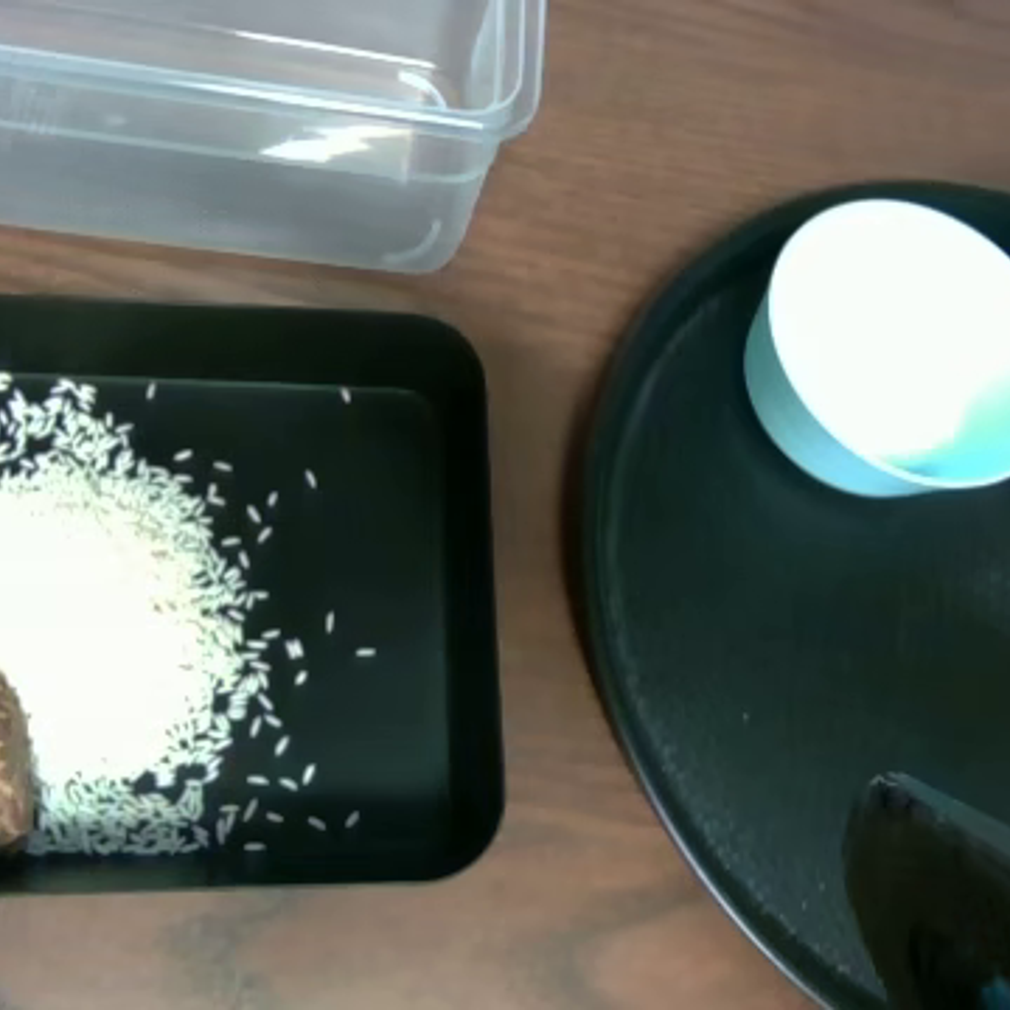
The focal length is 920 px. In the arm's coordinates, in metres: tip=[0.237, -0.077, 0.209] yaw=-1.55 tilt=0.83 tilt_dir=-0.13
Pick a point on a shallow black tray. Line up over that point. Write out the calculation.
Shallow black tray: at (843, 641)
Spot straight below the gripper: (312, 840)
Error right in the picture ~ 0.195 m
Error up in the picture ~ 0.072 m
Picture right, in the arm's axes = (cos(yaw), sin(yaw)) = (cos(-1.55), sin(-1.55)) = (0.021, -1.000)
Picture up, in the arm's axes = (-sin(yaw), cos(yaw)) = (1.000, 0.021)
Move = error right * picture right + error up * picture up = 0.195 * (0.021, -1.000) + 0.072 * (1.000, 0.021) = (0.076, -0.193) m
Target = tip + move = (0.237, -0.077) + (0.076, -0.193) = (0.313, -0.270) m
Distance to move = sqrt(0.076**2 + (-0.193)**2) = 0.207 m
Lined up to begin with (within 0.02 m)? 0.207 >= 0.02, so no
